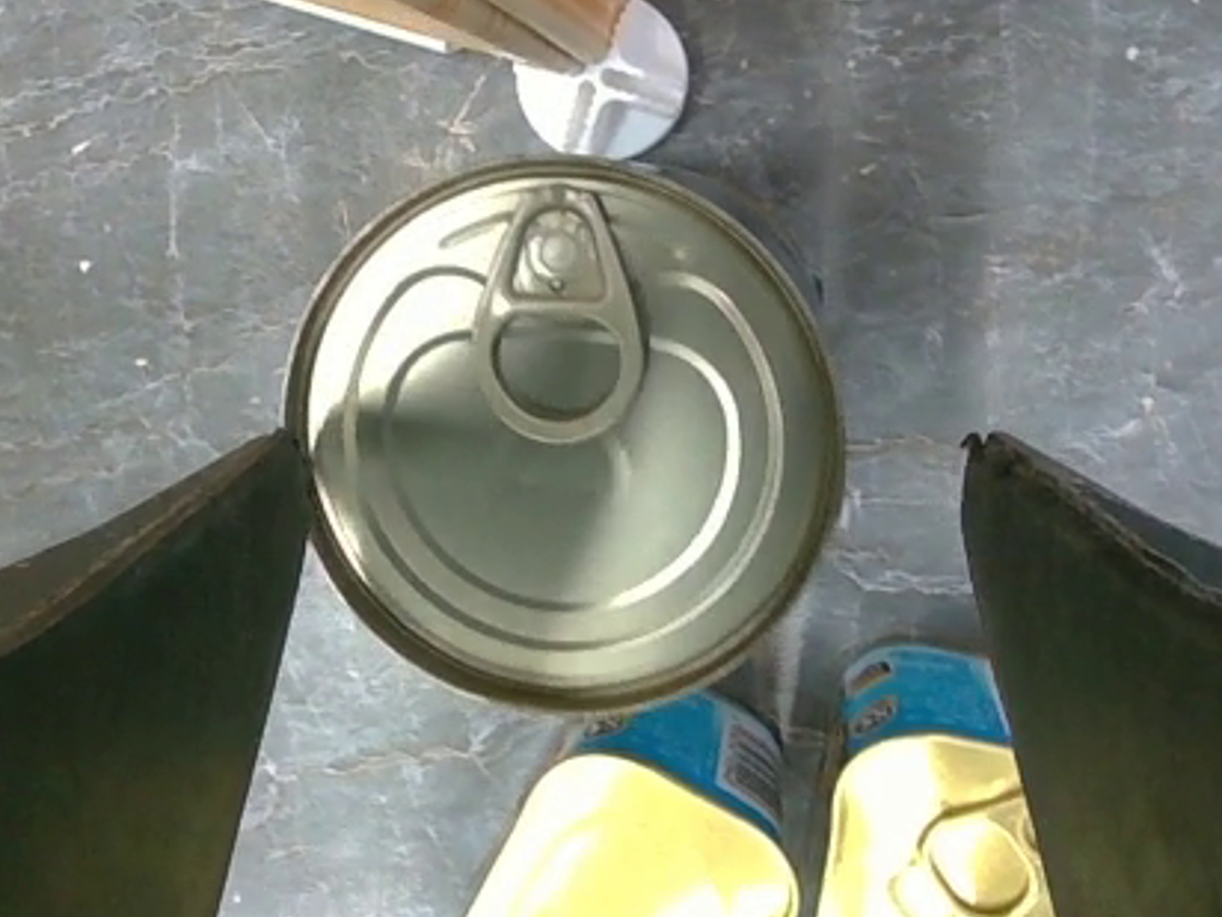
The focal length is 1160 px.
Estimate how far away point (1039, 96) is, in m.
0.237
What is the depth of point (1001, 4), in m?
0.235
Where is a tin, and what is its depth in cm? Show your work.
Position in the image: (567, 416)
Endpoints: (511, 165), (625, 708)
Size in pixels = sqrt((625 - 511)**2 + (708 - 165)**2) = 555 px
True size ~ 7.1 cm
Distance from the camera = focal length * true size / size in pixels = 1160 * 7.1 / 555 = 14.8 cm
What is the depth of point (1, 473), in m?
0.281
